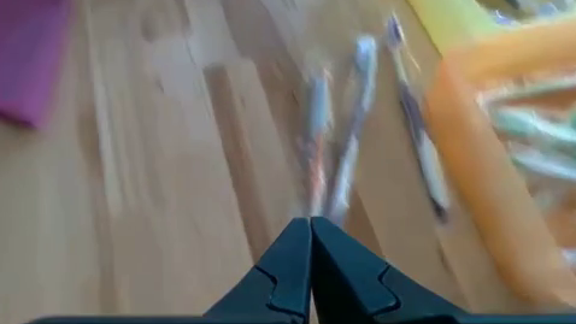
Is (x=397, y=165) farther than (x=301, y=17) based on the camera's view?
No

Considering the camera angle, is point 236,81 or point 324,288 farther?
point 236,81

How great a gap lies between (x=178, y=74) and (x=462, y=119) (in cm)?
22.2

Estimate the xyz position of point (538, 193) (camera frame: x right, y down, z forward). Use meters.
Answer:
(0.182, 0.023, 0.286)

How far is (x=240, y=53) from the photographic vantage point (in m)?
0.338

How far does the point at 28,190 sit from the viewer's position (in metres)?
0.269

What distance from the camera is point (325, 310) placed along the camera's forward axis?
85 mm

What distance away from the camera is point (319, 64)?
1.116 ft

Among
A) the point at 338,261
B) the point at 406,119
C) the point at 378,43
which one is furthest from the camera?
the point at 378,43

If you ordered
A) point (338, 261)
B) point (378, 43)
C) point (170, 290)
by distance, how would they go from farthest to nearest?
point (378, 43) > point (170, 290) > point (338, 261)

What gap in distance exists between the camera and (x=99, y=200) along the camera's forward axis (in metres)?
0.270

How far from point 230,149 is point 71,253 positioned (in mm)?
129

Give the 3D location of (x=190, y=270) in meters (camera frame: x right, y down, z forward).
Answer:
(-0.064, 0.072, 0.255)

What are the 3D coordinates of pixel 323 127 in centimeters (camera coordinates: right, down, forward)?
(2.8, -2.8, 31.0)

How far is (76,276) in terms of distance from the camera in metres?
0.247

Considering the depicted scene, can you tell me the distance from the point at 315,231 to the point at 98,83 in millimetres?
284

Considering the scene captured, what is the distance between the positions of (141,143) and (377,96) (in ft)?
0.639

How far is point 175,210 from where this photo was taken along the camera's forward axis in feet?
0.893

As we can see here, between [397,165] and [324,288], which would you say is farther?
[397,165]

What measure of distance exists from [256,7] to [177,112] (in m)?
0.132

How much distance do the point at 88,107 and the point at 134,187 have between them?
0.266 ft

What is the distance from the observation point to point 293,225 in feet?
0.325

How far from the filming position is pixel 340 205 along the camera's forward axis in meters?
0.281
